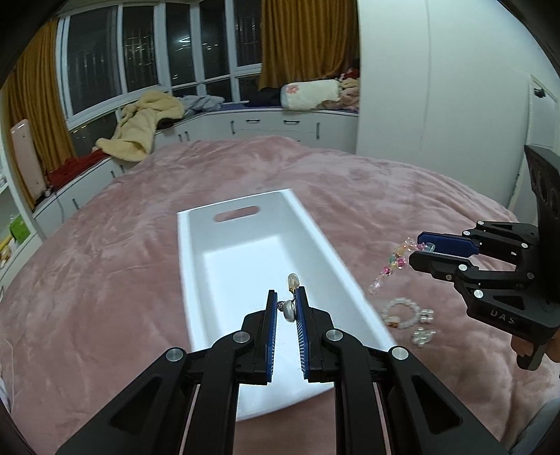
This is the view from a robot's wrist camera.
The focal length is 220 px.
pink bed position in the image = <122, 263>
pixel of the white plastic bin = <244, 245>
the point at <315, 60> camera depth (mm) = 1462
